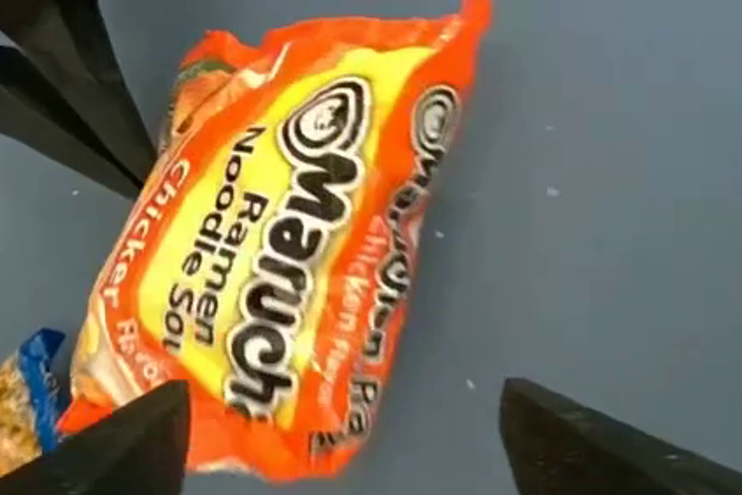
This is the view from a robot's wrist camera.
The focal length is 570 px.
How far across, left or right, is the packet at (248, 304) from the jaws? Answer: Roughly 0.9 in left for the packet at (248, 304).
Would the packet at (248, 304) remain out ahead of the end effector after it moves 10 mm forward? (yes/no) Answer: yes
